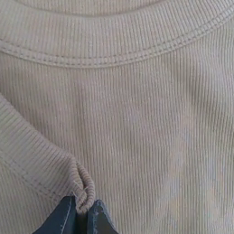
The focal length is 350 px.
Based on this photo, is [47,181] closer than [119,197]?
Yes

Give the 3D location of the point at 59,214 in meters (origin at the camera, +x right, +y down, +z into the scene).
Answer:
(-0.020, 0.033, 0.117)

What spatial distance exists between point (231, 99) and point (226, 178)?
0.149 feet

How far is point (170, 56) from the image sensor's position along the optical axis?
18.6cm

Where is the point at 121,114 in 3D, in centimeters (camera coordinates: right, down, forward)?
(0.2, -0.1, 18.2)

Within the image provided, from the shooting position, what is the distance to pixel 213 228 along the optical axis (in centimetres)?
20.4

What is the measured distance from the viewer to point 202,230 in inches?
7.97

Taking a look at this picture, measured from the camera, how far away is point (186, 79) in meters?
0.190

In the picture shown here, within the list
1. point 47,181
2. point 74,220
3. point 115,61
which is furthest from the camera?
point 115,61

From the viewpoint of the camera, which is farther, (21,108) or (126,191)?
(126,191)

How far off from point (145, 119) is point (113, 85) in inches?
0.98

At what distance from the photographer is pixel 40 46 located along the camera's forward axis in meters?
0.167

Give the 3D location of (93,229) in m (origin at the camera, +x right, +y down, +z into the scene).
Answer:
(-0.007, 0.034, 0.102)

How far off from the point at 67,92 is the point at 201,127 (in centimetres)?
7.7

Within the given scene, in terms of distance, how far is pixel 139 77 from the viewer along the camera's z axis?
7.21 inches

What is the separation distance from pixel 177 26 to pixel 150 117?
4.8cm

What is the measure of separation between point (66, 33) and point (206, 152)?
10.0cm

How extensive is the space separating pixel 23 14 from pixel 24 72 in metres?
0.026

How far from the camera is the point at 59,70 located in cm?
17.2

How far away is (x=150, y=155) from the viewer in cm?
18.9

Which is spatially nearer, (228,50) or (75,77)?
(75,77)

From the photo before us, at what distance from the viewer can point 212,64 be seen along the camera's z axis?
193 mm

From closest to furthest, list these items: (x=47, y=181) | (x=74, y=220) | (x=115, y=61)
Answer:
(x=74, y=220)
(x=47, y=181)
(x=115, y=61)
